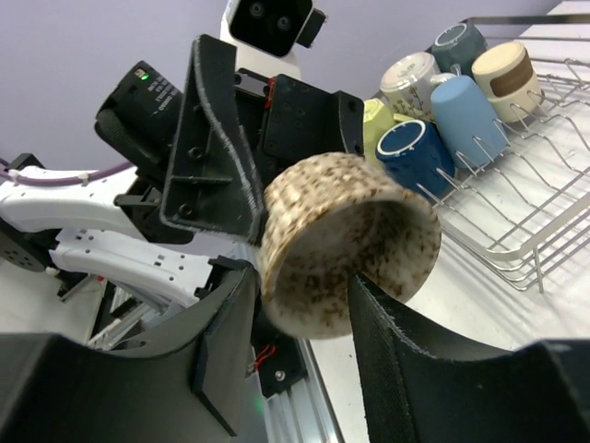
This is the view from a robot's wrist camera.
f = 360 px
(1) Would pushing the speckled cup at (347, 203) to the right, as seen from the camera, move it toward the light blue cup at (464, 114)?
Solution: yes
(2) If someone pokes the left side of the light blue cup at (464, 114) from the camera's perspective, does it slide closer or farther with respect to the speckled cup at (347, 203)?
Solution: farther
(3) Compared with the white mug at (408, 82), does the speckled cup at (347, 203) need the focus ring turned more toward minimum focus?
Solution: yes
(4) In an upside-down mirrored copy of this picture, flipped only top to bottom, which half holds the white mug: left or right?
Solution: right
